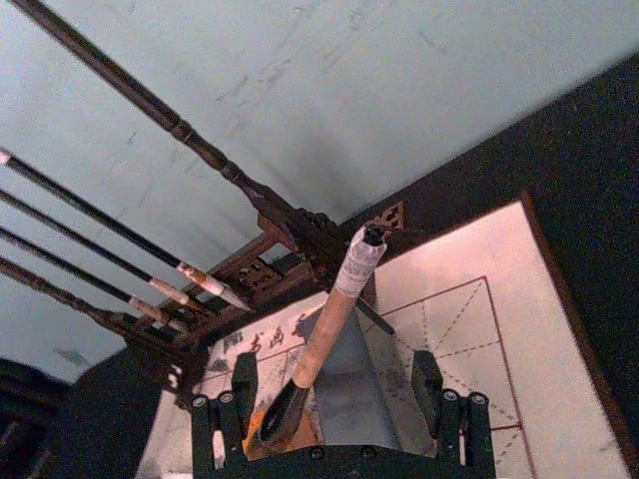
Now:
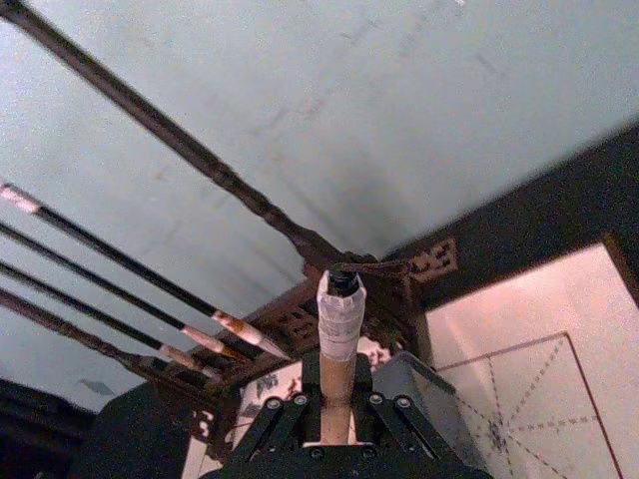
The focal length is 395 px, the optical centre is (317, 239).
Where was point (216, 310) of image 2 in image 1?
[180, 262]
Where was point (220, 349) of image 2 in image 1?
[185, 301]
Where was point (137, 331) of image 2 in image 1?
[107, 284]
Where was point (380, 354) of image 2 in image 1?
hidden
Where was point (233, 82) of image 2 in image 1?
[196, 49]
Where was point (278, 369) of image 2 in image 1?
[242, 326]
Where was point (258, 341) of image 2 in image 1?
[219, 291]
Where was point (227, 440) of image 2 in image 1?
[194, 392]
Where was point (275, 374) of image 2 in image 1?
[240, 332]
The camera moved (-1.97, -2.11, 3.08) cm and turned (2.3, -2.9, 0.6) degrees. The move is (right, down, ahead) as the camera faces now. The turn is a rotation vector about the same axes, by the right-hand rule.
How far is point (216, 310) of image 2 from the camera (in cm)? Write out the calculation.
Same point in image 1: (180, 262)
Lens distortion: small
Corrected for the turn = (180, 262) rotated by (-2.3, 2.9, -0.6) degrees = (202, 279)
Parallax in y = 279 - 310 = -31 px
Pixels from centre = 279 - 239 = 40 px
Depth = (focal length * move down - pixels from centre * move ahead) / parallax = (395 * (-2.11) - 40 * 3.08) / (-31) = (-833.45 - 123.2) / (-31) = -956.65 / (-31) = 30.9 cm
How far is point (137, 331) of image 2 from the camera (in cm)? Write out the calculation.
Same point in image 1: (107, 284)
Lens distortion: small
Corrected for the turn = (107, 284) rotated by (-2.3, 2.9, -0.6) degrees = (131, 301)
Parallax in y = 301 - 331 = -30 px
Pixels from centre = 301 - 239 = 62 px
Depth = (focal length * move down - pixels from centre * move ahead) / parallax = (395 * (-2.11) - 62 * 3.08) / (-30) = (-833.45 - 190.96) / (-30) = -1024.41 / (-30) = 34.1 cm
